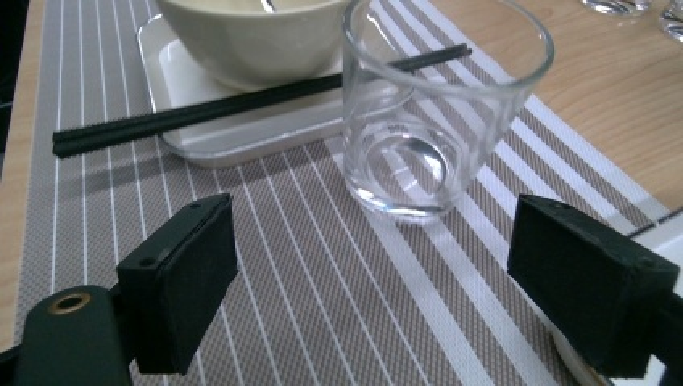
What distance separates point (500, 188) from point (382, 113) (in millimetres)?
100

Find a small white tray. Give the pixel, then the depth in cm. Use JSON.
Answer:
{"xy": [244, 135], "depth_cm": 20.2}

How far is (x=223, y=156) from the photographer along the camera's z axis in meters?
0.18

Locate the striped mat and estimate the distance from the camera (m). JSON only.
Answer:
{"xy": [308, 290], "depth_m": 0.150}

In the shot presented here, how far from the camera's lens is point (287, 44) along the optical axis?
0.17 metres

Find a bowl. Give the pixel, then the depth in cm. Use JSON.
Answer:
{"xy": [250, 32], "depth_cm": 15.8}

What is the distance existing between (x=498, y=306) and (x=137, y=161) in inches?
7.63

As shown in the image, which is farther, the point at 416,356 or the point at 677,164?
the point at 677,164

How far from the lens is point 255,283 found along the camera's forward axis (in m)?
0.15

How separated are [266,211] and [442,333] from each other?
97 millimetres

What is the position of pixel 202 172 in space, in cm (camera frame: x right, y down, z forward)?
(-7.3, -1.0, 18.6)

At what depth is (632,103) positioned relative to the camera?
236 millimetres

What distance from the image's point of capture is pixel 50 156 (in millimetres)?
188

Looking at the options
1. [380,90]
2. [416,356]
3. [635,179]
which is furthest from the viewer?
[635,179]

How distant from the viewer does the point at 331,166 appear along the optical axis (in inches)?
7.55

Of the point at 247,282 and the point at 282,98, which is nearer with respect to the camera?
the point at 247,282

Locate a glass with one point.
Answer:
[438,113]

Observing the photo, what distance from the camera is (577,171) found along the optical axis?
19.7cm

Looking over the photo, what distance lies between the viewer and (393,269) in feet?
0.52

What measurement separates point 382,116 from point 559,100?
0.18 m

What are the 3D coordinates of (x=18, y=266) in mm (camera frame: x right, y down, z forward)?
(-140, 33, 151)
